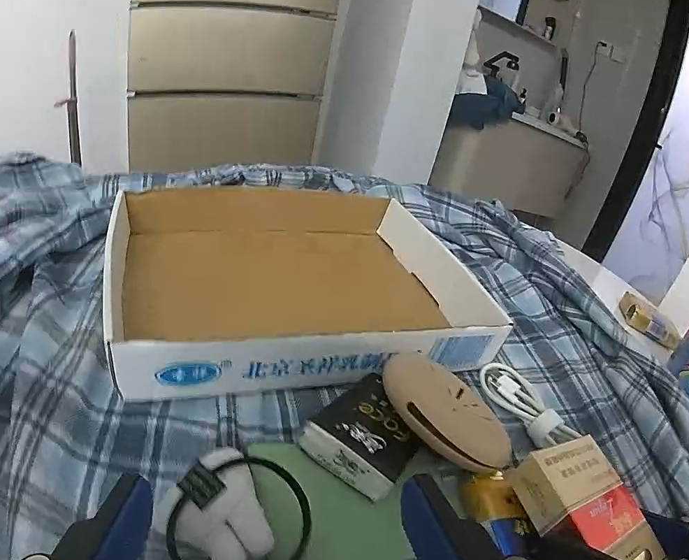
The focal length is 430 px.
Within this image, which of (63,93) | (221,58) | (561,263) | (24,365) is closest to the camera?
(24,365)

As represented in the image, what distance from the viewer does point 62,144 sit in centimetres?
130.0

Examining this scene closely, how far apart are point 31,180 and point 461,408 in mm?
432

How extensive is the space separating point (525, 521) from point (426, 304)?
0.191 m

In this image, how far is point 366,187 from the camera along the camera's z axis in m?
0.474

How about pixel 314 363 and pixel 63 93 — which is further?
pixel 63 93

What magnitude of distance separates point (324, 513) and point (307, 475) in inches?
0.81

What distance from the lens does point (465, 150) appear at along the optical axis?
1508 millimetres

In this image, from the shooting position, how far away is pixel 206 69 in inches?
38.30

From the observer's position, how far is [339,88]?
1588 mm

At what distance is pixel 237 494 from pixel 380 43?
1.484 metres

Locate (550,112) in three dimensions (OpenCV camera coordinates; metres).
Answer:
(1.028, -0.859, 1.840)

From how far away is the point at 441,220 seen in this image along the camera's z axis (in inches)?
17.66

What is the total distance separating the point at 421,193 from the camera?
0.475m

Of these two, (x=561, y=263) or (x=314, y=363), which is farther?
(x=561, y=263)

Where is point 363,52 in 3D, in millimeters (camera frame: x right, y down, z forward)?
(95, -830, 1408)

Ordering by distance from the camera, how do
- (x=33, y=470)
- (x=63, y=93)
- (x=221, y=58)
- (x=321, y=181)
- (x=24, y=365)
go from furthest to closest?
(x=63, y=93) → (x=221, y=58) → (x=321, y=181) → (x=24, y=365) → (x=33, y=470)

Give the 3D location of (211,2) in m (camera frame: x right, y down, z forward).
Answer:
(-0.286, -0.711, 0.873)

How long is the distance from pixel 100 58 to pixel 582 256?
1523 millimetres

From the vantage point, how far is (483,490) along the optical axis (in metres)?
0.180

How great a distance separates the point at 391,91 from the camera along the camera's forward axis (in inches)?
50.88

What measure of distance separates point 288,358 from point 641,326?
448 millimetres

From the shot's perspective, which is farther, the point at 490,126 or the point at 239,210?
the point at 490,126
